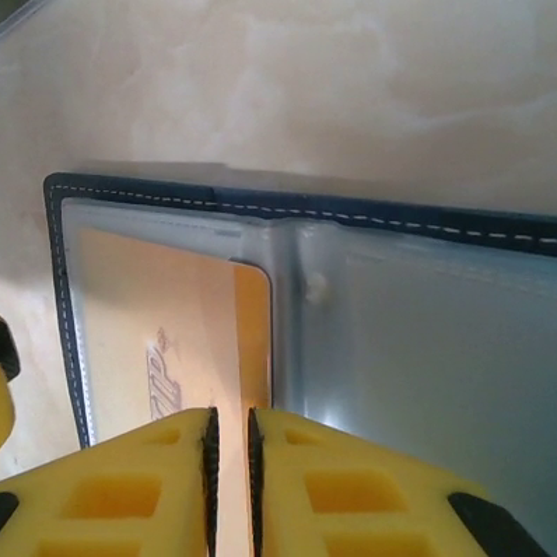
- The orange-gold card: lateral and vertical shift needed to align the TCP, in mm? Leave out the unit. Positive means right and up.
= [-12, 6]
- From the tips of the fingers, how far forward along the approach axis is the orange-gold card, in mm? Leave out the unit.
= 25
